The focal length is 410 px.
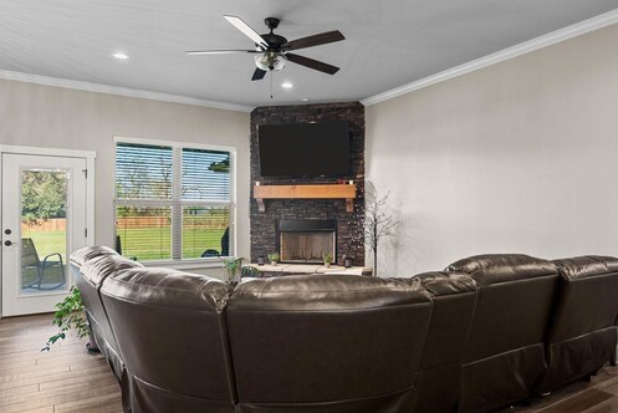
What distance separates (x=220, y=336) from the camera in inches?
71.3

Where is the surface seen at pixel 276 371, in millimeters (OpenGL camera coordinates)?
(-139, -719, -1807)

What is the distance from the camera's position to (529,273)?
7.73 feet

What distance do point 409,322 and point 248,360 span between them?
0.74m

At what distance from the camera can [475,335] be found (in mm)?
2210

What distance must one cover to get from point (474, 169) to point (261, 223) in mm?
3461

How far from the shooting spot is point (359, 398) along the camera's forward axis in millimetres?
1882

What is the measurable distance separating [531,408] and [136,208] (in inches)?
215

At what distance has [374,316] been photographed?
5.87 feet

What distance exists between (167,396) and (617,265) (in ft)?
9.89

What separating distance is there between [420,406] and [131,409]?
5.59 ft

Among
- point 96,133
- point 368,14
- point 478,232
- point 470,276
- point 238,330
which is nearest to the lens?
point 238,330

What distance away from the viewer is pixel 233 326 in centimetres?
179

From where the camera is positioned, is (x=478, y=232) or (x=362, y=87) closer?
(x=478, y=232)

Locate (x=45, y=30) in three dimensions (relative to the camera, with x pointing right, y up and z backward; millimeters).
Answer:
(-2490, 1666, -4063)

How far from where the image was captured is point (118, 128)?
595cm

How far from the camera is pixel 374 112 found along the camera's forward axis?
6338 millimetres

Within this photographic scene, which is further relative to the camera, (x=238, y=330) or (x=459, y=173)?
(x=459, y=173)

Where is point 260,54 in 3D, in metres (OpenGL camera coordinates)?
(-0.41, 1.31, -3.59)

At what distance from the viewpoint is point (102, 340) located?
10.9 feet

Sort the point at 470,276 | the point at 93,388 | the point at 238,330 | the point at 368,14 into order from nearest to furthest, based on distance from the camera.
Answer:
the point at 238,330 < the point at 470,276 < the point at 93,388 < the point at 368,14

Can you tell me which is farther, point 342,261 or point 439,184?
point 342,261

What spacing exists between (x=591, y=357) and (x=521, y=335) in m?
0.94
